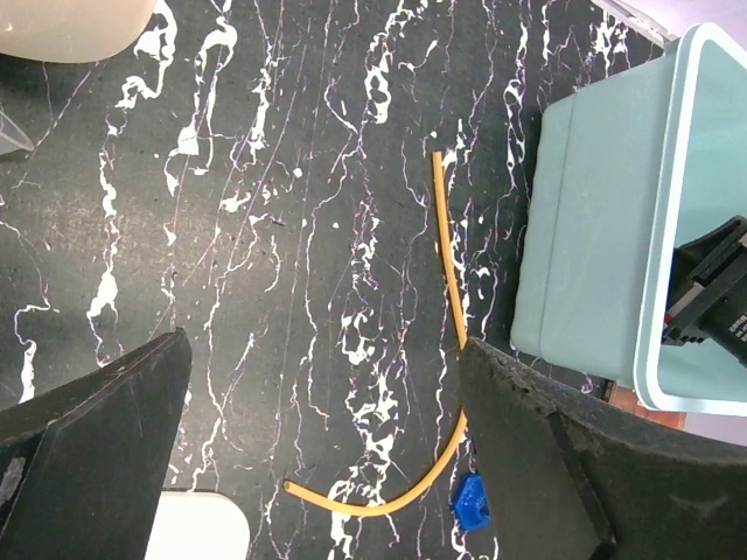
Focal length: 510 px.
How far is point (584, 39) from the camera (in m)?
0.526
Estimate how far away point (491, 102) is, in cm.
46.1
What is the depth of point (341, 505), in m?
0.393
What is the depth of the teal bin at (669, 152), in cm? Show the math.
Physical span ≈ 26.0 cm
Edge pixels: (636, 391), (681, 38)
Span in pixels = √((681 - 636)² + (391 - 38)²) = 356 px
Distance = focal length × physical span / span in pixels = 510 × 26.0 / 356 = 37.2 cm
